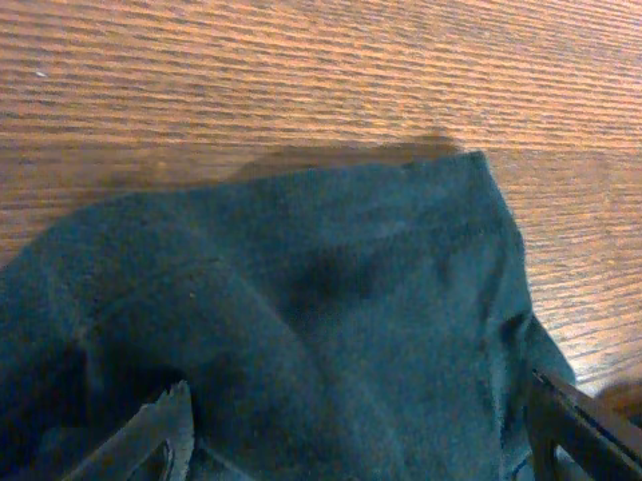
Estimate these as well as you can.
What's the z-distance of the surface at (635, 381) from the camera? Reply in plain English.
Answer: It's 158 mm away.
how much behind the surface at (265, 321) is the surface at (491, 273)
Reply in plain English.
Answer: Around 22 mm deeper.
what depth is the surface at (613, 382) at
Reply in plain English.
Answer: It's about 155 mm away.
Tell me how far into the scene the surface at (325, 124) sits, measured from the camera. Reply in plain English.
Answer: 126 mm from the camera.
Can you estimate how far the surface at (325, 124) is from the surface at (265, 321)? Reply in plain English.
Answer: ~58 mm
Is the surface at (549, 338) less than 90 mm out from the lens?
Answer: no
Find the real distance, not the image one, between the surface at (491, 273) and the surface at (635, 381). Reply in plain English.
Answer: I'd say 86 mm.
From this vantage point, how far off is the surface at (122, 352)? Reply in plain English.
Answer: About 104 mm.
